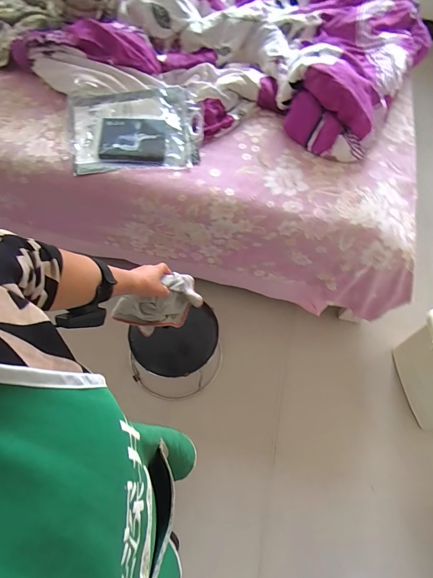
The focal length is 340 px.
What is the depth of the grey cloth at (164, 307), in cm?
75.1
